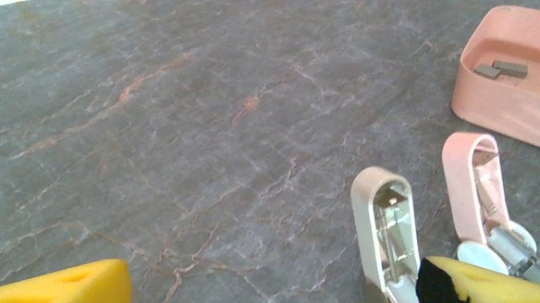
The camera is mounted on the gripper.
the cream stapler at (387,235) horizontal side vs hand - Right
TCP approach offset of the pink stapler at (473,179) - 8cm
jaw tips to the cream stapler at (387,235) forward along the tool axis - 6cm
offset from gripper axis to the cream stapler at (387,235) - Right: 5cm, down: 3cm
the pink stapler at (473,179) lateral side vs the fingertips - Right
